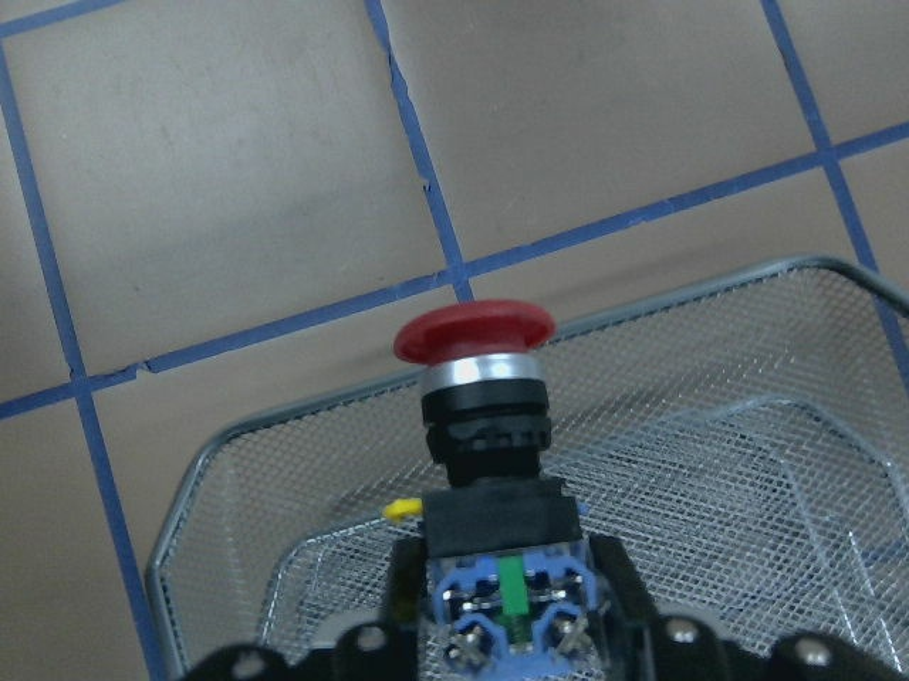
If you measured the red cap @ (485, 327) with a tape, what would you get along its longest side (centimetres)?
4 cm.
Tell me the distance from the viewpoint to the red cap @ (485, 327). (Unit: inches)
6 in.
